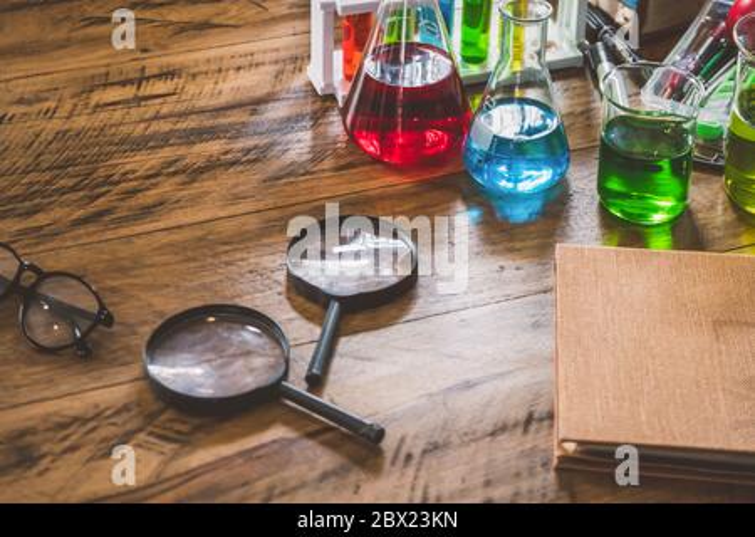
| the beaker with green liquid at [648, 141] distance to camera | 125.2 centimeters |
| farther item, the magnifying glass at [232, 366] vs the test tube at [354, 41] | the test tube |
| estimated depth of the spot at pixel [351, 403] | 114.2 centimeters |
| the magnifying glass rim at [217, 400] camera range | 112.5 centimeters |
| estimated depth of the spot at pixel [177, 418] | 113.2 centimeters |
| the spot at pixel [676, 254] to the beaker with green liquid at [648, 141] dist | 8.1 centimeters |
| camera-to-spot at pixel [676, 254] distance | 121.4 centimeters |
